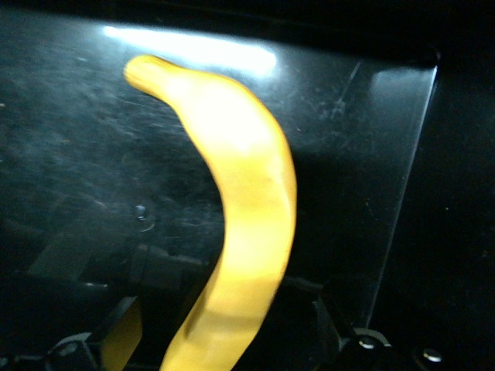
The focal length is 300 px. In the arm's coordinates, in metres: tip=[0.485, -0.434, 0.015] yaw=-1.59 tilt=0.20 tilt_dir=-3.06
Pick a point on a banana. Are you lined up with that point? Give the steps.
Banana: at (251, 209)
Where the gripper would land: (231, 302)
Error right in the image ≈ 0.012 m
Error up in the image ≈ 0.060 m
Image right, in the arm's axes = (cos(yaw), sin(yaw)) = (cos(-1.59), sin(-1.59)) = (-0.019, -1.000)
Image up, in the arm's axes = (-sin(yaw), cos(yaw)) = (1.000, -0.019)
Move = error right × image right + error up × image up = 0.012 × (-0.019, -1.000) + 0.060 × (1.000, -0.019) = (0.060, -0.013) m
New position = tip + move = (0.485, -0.434) + (0.060, -0.013) = (0.545, -0.447) m
Length of the move = √(0.060² + (-0.013)²) = 0.061 m
Lined up (within 0.02 m)? 0.061 ≥ 0.02, so no
